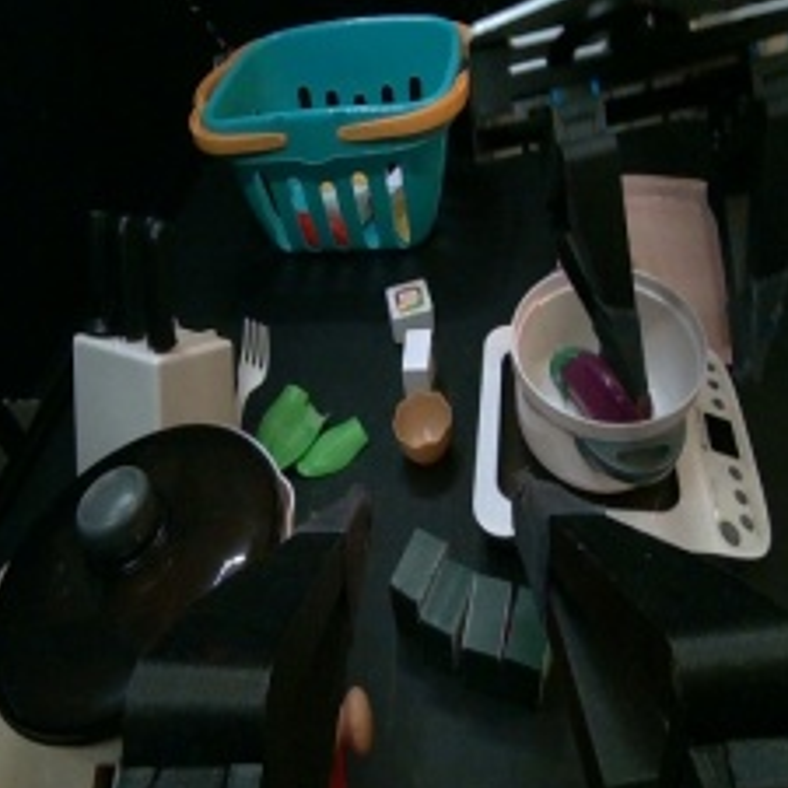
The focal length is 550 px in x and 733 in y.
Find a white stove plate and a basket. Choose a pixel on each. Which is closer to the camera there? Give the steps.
White stove plate: pixel (712, 492), depth: about 32.9 cm
Basket: pixel (327, 124), depth: about 46.4 cm
Compare the depths: 32.9 < 46.4
Answer: white stove plate
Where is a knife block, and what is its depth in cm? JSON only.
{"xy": [138, 369], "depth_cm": 30.3}
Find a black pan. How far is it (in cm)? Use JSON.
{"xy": [120, 544], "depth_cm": 18.8}
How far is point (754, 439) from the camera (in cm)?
39.3
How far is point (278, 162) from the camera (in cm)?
49.5
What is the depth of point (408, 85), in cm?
60.5
